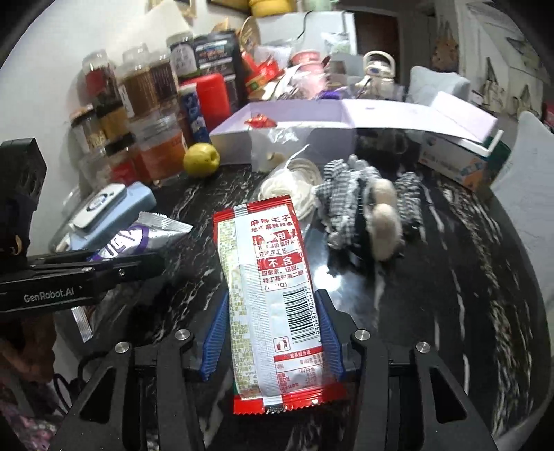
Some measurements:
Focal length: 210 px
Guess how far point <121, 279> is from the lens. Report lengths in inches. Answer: 4.4 inches
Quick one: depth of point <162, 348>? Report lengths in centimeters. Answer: 6.5 centimeters
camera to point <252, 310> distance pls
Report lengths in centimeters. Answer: 10.8 centimeters
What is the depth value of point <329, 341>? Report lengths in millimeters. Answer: 83 millimeters
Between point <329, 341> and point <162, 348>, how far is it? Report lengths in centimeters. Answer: 6.9 centimeters
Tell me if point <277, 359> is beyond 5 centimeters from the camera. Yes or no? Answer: Yes
